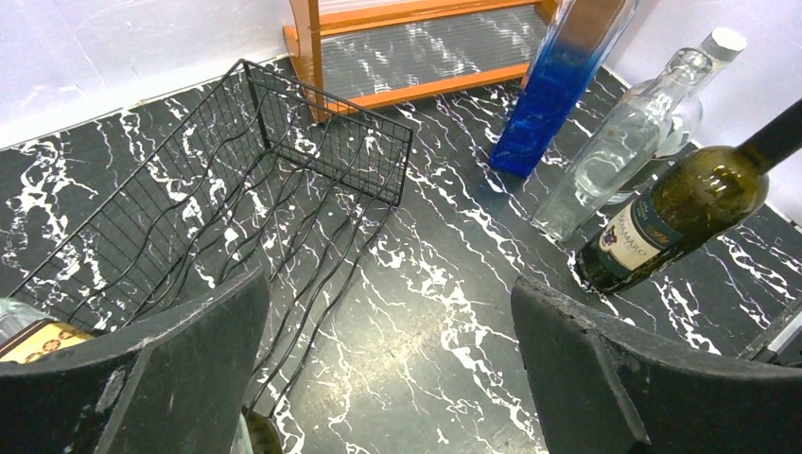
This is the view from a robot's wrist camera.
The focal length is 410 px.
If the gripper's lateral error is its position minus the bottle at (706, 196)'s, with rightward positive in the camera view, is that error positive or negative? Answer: negative
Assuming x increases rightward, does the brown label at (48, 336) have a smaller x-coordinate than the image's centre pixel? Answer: yes
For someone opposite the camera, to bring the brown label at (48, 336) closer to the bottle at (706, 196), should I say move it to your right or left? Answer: left
